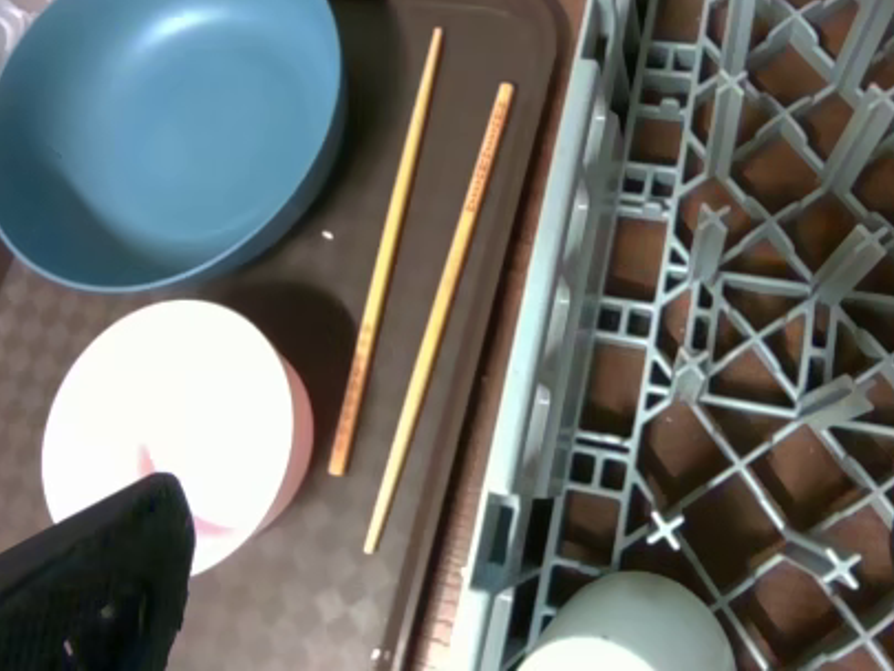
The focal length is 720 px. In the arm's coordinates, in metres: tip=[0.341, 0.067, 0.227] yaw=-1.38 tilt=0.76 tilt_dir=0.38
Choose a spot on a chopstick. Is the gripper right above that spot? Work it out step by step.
Chopstick: pixel (418, 385)
Going straight down, the gripper lands at: (625, 514)
Gap right in the image ≈ -0.095 m
Gap up in the image ≈ 0.057 m
Image right, in the arm's axes = (cos(yaw), sin(yaw)) = (cos(-1.38), sin(-1.38)) = (0.190, -0.982)
Image up, in the arm's axes = (-sin(yaw), cos(yaw)) = (0.982, 0.190)
Move = gap right × image right + gap up × image up = -0.095 × (0.190, -0.982) + 0.057 × (0.982, 0.190) = (0.038, 0.104) m
Target = tip + move = (0.341, 0.067) + (0.038, 0.104) = (0.379, 0.171) m
Length of the move = √(0.038² + 0.104²) = 0.111 m
Lined up (within 0.02 m)? 0.111 ≥ 0.02, so no
